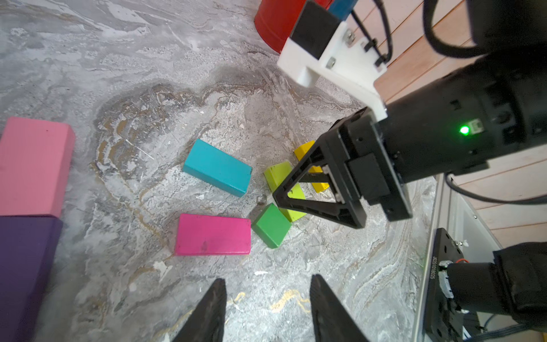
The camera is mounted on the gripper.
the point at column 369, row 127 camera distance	11cm
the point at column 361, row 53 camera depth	13cm
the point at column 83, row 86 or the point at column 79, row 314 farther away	the point at column 83, row 86
